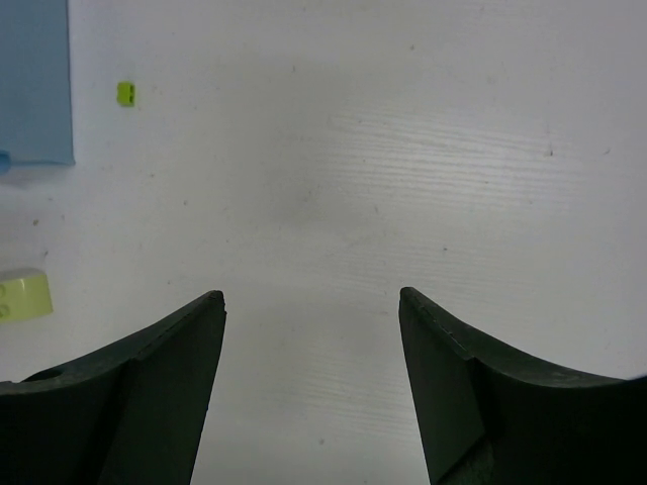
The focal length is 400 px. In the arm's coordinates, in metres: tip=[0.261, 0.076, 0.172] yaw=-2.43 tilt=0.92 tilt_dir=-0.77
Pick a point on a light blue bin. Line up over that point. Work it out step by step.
Light blue bin: pixel (34, 39)
Spot straight below the gripper: (341, 278)
Error right in the picture ≈ -0.211 m
Error up in the picture ≈ 0.172 m
Picture right, in the arm's axes = (cos(yaw), sin(yaw)) = (cos(-2.43), sin(-2.43)) = (-0.757, -0.653)
Picture up, in the arm's axes = (-sin(yaw), cos(yaw)) = (0.653, -0.757)
Move = error right × picture right + error up × picture up = -0.211 × (-0.757, -0.653) + 0.172 × (0.653, -0.757) = (0.272, 0.008) m
Goal = tip + move = (0.261, 0.076) + (0.272, 0.008) = (0.533, 0.084) m
Length of the move = √(0.272² + 0.008²) = 0.272 m
Lined up to begin with (within 0.02 m)? 0.272 ≥ 0.02, so no
